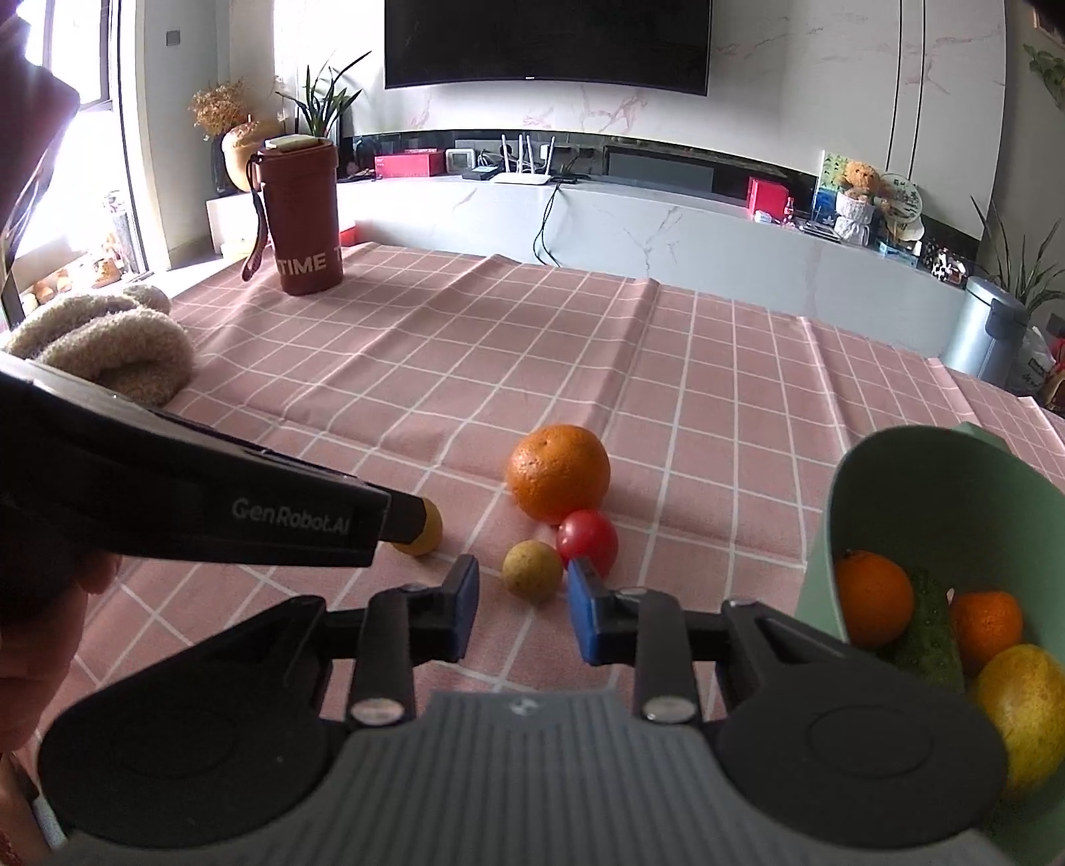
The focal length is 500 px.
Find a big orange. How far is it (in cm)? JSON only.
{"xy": [558, 473], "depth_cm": 20.9}
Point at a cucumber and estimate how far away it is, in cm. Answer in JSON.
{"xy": [929, 630], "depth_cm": 12.6}
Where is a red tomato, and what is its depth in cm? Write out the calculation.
Pixel: (588, 541)
Opposite edges: (558, 528), (618, 551)
Size in the image = √((618 - 558)² + (551 - 528)²) = 64 px
Physical size ≈ 2.6 cm
Depth = focal length · physical size / size in the image = 500 · 2.6 / 64 = 20.3 cm
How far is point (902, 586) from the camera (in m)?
0.135
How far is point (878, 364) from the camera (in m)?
0.382
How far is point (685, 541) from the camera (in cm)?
22.1
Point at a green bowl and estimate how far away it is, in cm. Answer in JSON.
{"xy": [886, 480], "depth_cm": 16.4}
